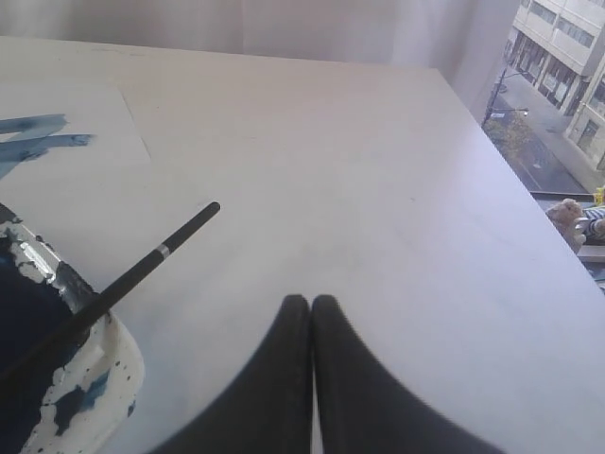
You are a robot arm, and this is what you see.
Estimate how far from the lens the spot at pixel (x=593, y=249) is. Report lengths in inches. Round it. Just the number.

60

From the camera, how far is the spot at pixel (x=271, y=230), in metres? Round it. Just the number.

0.39

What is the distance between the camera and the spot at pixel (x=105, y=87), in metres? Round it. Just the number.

0.57

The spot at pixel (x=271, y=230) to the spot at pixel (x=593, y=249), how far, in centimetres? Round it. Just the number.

148

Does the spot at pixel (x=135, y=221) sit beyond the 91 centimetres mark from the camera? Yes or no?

no

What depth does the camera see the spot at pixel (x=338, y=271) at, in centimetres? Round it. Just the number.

36

